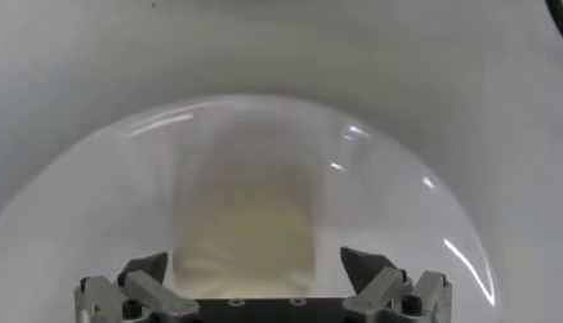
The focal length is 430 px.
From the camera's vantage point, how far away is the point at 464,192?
284 mm

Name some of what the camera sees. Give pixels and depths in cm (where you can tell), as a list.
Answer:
- round white plate (56,228): 20.6 cm
- black cable (562,17)

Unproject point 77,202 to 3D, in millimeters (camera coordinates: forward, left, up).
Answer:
(208, 104, -21)

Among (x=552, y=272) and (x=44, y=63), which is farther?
(x=552, y=272)

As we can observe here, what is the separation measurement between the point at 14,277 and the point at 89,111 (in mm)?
95

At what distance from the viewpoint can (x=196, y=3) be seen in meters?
0.241

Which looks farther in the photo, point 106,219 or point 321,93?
point 321,93

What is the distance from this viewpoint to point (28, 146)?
0.219 meters

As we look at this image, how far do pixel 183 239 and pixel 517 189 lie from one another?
219 millimetres

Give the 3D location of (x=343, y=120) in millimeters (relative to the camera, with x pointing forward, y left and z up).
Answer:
(236, -33, 22)

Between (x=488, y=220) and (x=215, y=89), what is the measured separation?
19.5 cm

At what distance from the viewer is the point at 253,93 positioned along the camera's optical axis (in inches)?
9.84

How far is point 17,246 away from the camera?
0.654 feet

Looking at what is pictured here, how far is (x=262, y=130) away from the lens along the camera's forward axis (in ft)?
0.755

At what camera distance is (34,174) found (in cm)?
22.0

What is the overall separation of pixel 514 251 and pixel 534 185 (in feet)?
0.149

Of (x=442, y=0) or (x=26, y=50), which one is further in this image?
(x=442, y=0)

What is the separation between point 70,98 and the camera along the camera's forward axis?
224 millimetres
